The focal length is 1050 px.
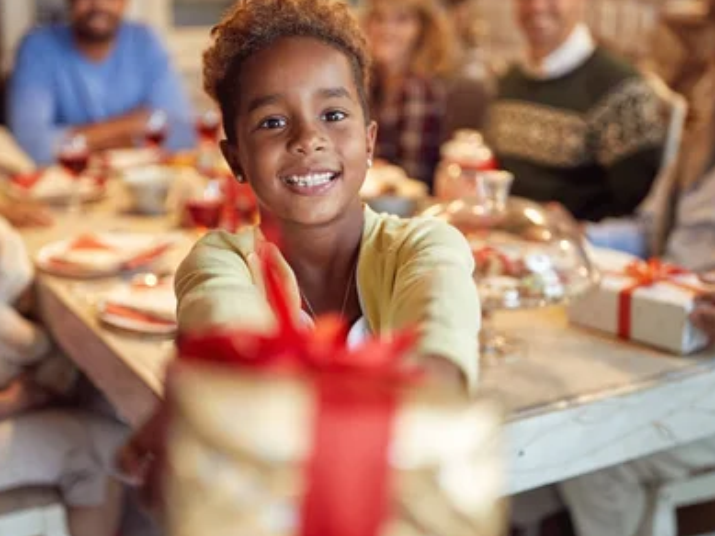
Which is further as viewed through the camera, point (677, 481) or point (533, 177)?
point (533, 177)

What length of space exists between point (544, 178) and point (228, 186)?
0.86m

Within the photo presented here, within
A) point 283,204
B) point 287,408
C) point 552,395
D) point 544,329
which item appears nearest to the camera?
point 287,408

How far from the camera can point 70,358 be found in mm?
1790

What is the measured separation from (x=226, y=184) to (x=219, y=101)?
3.81 ft

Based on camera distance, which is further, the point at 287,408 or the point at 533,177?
the point at 533,177

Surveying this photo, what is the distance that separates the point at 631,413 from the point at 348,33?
64 cm

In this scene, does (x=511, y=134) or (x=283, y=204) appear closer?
(x=283, y=204)

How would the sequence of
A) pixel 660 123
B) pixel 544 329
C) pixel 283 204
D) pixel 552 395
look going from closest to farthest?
pixel 283 204 → pixel 552 395 → pixel 544 329 → pixel 660 123

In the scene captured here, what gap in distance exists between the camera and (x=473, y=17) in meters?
4.14

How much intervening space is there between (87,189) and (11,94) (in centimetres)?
77

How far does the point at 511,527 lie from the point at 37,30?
6.65 ft

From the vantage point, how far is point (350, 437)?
1.80 ft

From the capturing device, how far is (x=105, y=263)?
180 cm

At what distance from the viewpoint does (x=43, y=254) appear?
6.13 ft

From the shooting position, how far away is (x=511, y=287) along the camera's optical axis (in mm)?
1433

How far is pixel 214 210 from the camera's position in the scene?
80.0 inches

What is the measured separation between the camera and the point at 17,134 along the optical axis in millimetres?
2952

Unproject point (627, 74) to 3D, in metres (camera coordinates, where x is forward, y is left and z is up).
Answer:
(2.51, -0.63, 0.46)

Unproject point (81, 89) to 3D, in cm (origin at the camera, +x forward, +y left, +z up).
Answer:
(306, 81, 53)

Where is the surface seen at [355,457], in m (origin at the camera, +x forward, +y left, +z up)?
(0.55, 0.00, -0.10)

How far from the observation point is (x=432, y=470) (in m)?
0.57

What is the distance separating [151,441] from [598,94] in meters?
2.03
